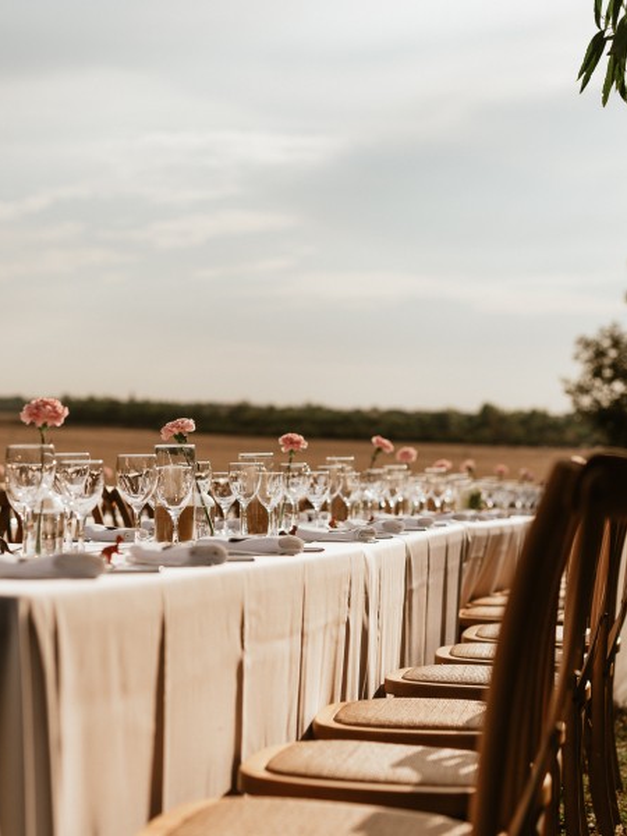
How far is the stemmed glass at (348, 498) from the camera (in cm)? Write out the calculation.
Edge pixels: (354, 469), (338, 521)
Physical span ≈ 21.8 cm
Span in the image = √((354 - 338)² + (521 - 469)²) = 54 px
Focal length ≈ 1220 px
Depth = focal length · physical span / span in the image = 1220 · 21.8 / 54 = 492.5 cm
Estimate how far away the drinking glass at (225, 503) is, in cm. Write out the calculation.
Edge pixels: (213, 473), (229, 534)
Physical span ≈ 19.1 cm
Span in the image = √((229 - 213)² + (534 - 473)²) = 63 px
Depth = focal length · physical span / span in the image = 1220 · 19.1 / 63 = 369.9 cm
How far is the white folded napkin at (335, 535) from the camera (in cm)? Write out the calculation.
Edge pixels: (294, 534), (376, 536)
Physical span ≈ 25.4 cm
Span in the image = √((376 - 294)² + (536 - 534)²) = 82 px
Depth = focal length · physical span / span in the image = 1220 · 25.4 / 82 = 377.9 cm
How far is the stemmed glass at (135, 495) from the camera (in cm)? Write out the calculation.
Edge pixels: (136, 453), (136, 540)
Physical span ≈ 21.7 cm
Span in the image = 540 - 453 = 87 px
Depth = focal length · physical span / span in the image = 1220 · 21.7 / 87 = 304.3 cm
